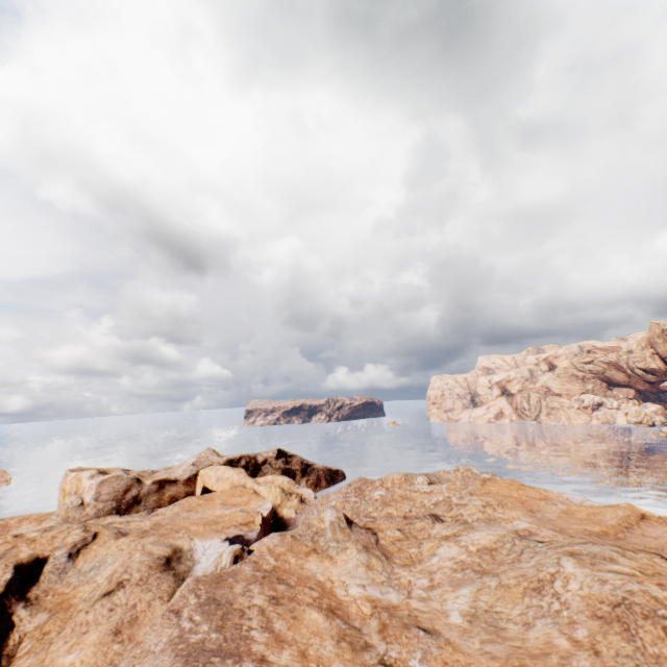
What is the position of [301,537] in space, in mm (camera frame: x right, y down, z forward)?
(-2395, 15350, 25125)

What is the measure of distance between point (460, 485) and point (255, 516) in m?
21.7

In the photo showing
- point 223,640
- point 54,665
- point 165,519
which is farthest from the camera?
point 165,519

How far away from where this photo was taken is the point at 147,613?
1822 cm

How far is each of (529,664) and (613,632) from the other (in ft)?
12.7

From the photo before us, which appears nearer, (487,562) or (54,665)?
(54,665)

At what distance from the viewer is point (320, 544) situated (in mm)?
24172

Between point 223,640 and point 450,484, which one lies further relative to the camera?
point 450,484

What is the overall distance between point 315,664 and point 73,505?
47442 millimetres

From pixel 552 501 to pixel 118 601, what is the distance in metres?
34.2

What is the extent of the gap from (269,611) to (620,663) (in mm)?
15068

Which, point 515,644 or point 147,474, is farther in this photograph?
point 147,474

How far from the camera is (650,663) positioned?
42.2 feet

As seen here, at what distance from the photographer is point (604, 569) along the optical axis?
54.5ft

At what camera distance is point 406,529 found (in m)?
27.9

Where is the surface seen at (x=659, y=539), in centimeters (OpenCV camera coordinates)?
(2232, 1411, 2286)

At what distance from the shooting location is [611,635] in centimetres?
1396

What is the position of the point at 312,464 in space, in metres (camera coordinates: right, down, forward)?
(-4.88, 29.88, 76.19)

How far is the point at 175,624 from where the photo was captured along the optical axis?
50.3 ft

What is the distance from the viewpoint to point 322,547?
23875 mm

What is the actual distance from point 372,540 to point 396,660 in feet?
35.6

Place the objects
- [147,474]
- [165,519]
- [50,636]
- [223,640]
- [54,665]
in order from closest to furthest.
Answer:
1. [223,640]
2. [54,665]
3. [50,636]
4. [165,519]
5. [147,474]

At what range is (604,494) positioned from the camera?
208 feet
